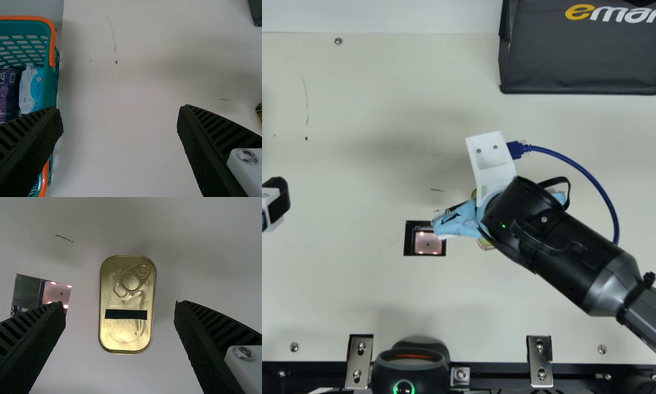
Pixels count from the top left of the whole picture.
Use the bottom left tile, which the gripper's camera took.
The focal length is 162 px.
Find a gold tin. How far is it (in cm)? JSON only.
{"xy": [127, 332], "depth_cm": 16.3}
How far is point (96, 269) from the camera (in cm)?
20.4
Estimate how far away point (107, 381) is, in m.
0.223
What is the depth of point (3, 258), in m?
0.197
